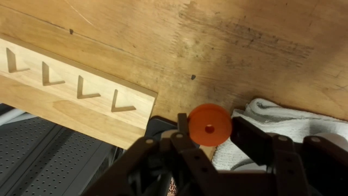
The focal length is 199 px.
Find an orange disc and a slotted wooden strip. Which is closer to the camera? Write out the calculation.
Orange disc: at (209, 115), depth ~ 15.3 cm
Slotted wooden strip: at (70, 79), depth ~ 25.1 cm
Compare the depths: 15.3 < 25.1
Closer to the camera: orange disc
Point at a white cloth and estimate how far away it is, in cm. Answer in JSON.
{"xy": [274, 120], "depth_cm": 22.4}
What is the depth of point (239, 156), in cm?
25.7
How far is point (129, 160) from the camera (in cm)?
10.1
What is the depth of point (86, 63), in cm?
25.1
